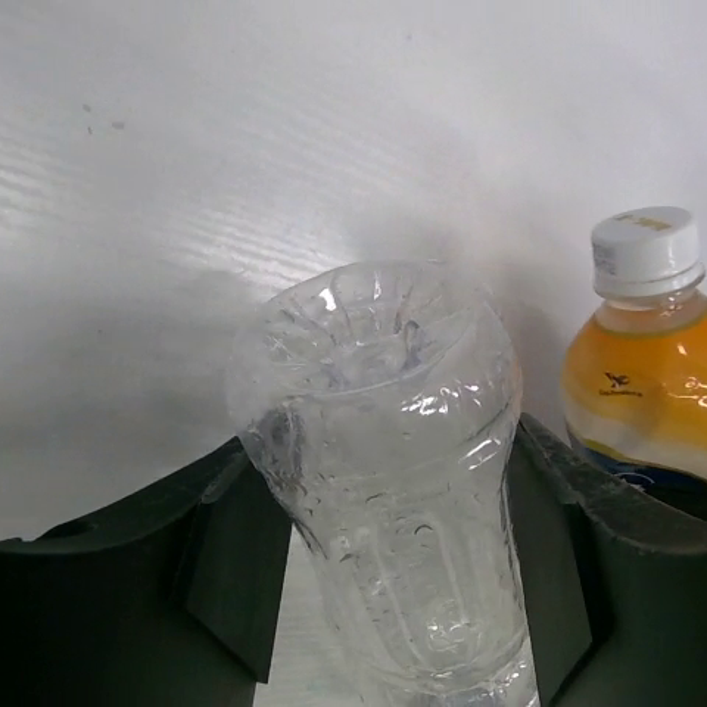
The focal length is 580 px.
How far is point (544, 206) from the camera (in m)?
0.245
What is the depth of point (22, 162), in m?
0.137
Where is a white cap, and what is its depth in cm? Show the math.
Location: (645, 249)
Opposite edges: (594, 261), (698, 243)
Span in the image = sqrt((698 - 594)**2 + (261 - 243)**2) = 106 px
True span ~ 2.8 cm
Distance from the camera = focal length * true span / span in the image = 580 * 2.8 / 106 = 15.3 cm
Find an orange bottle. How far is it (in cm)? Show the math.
Location: (665, 389)
Opposite edges: (660, 483), (671, 208)
Span in the image = sqrt((671 - 660)**2 + (483 - 208)**2) = 275 px
True span ~ 8.2 cm
Distance from the camera = focal length * true span / span in the image = 580 * 8.2 / 275 = 17.3 cm
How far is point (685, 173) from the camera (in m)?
0.307
